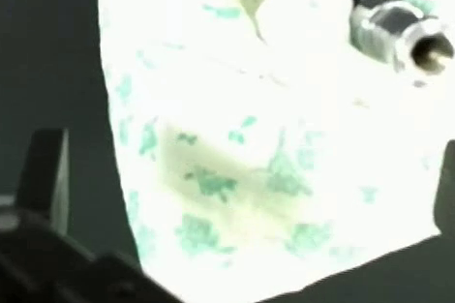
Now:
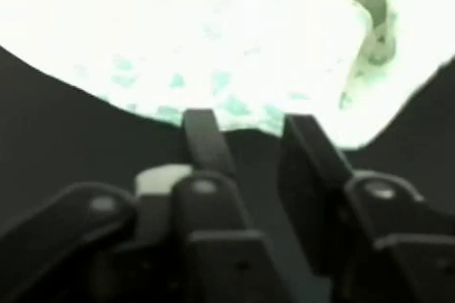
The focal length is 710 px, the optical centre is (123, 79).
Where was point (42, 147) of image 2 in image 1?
out of view
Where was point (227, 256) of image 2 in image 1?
on the gripper
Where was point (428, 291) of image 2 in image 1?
on the gripper
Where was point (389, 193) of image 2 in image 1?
on the gripper
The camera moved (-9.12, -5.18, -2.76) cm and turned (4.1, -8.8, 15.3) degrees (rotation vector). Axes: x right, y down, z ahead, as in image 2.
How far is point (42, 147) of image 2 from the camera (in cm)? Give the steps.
Match in image 1: out of view, so can't triangulate
Estimated depth ≈ 39.0 cm
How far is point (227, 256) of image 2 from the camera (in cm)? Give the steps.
Match in image 1: it moves with the camera, so can't triangulate
Estimated depth ≈ 10.0 cm
